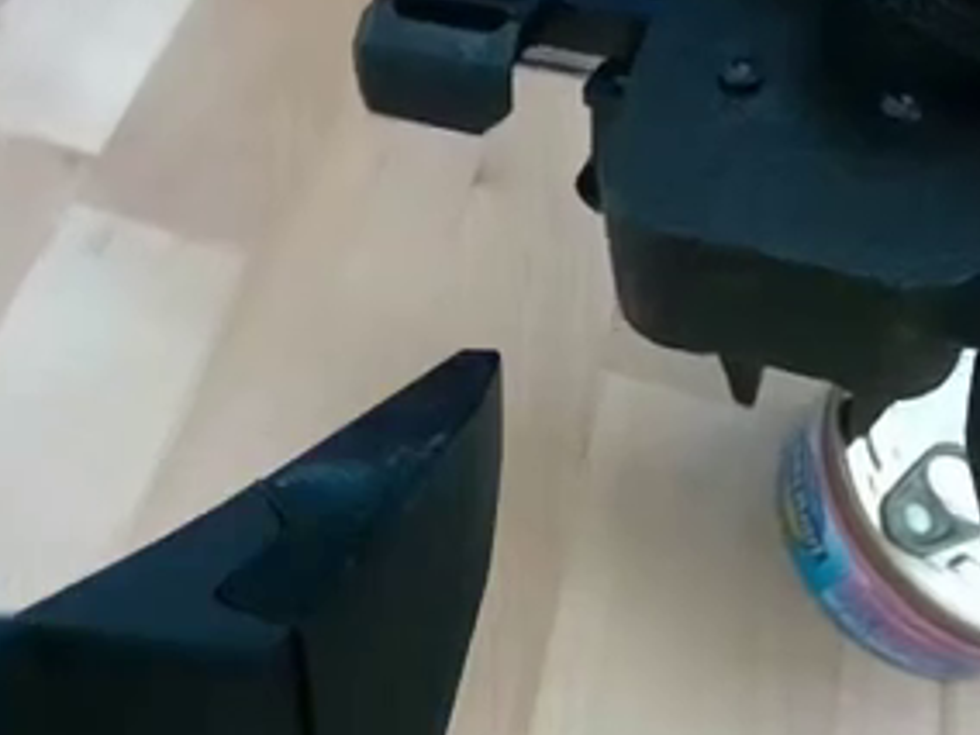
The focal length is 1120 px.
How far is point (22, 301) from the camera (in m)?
0.251
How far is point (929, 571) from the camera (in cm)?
24.1
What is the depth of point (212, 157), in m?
0.287
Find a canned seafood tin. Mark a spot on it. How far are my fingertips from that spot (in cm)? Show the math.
Where the fingertips would meet: pixel (707, 404), depth ≈ 11.0 cm
Canned seafood tin: pixel (881, 512), depth ≈ 24.6 cm
Forward = object depth − fingertip depth = 24.6 − 11.0 = 13.6 cm
Right of the fingertips ≈ 5.1 cm
Down from the fingertips ≈ 4.8 cm
Total distance = √(forward² + right² + down²) = √(13.6² + 5.1² + 4.8²) = 15.3 cm
